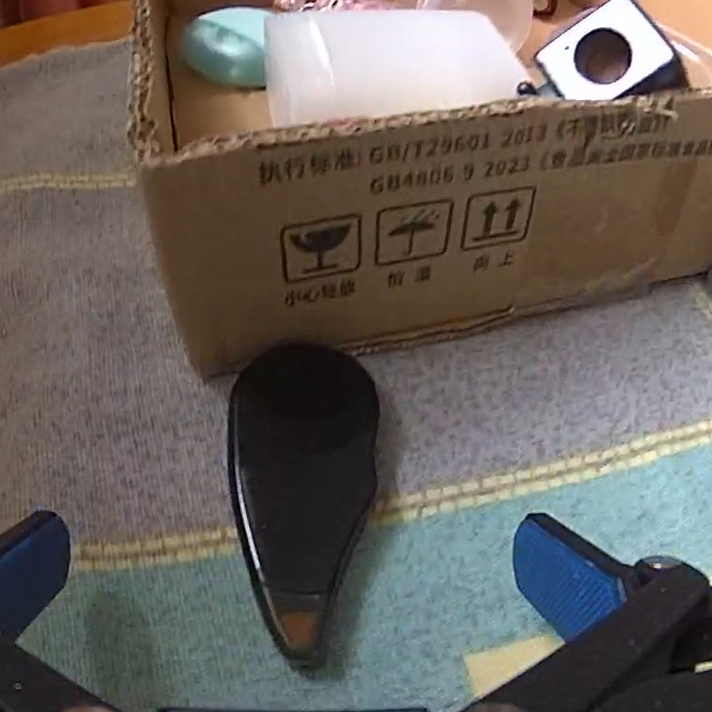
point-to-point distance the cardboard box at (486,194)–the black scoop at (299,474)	8 centimeters
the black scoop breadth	3 centimeters
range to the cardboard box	17 centimeters
